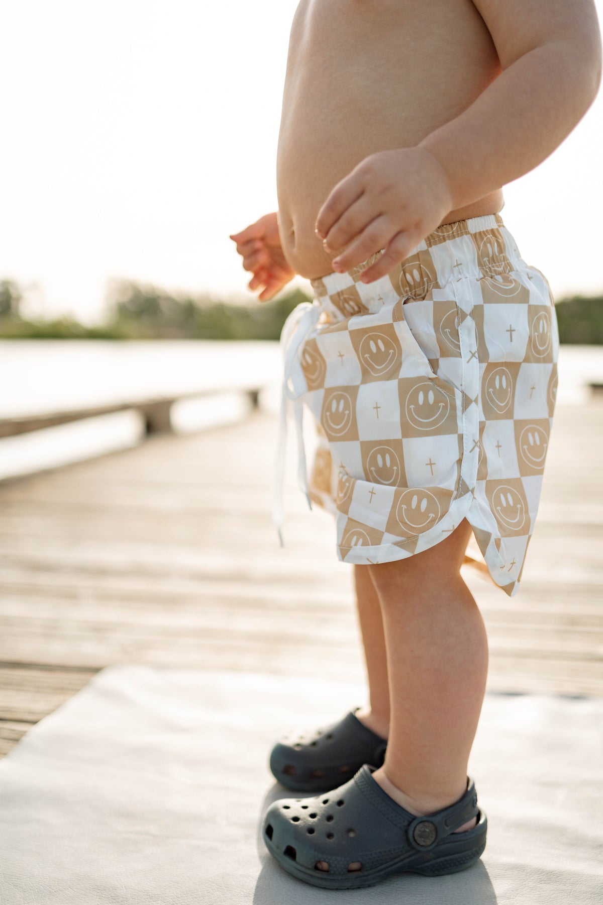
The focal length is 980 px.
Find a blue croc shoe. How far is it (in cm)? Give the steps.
Location: (370, 836)
Opposite edges: (263, 836), (486, 832)
Apparent size = √((486 - 263)² + (836 - 832)²) = 223 px
Physical size ≈ 15.2 cm
Depth = focal length × physical size / apparent size = 980 × 15.2 / 223 = 66.8 cm
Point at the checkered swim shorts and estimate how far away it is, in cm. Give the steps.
Location: (427, 399)
Opposite edges: (411, 554), (446, 225)
Apparent size = √((446 - 411)² + (554 - 225)²) = 331 px
Physical size ≈ 22.1 cm
Depth = focal length × physical size / apparent size = 980 × 22.1 / 331 = 65.4 cm
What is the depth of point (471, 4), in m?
0.65
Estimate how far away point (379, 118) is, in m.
0.66
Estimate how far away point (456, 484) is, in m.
0.63
